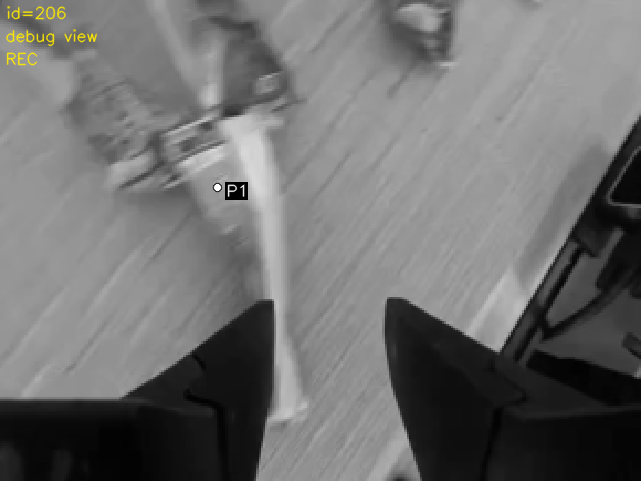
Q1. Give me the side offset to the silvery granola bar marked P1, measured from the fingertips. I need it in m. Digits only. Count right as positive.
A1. -0.042

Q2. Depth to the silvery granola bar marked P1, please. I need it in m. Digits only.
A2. 0.177

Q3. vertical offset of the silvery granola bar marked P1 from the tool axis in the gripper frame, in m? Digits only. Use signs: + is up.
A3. +0.017

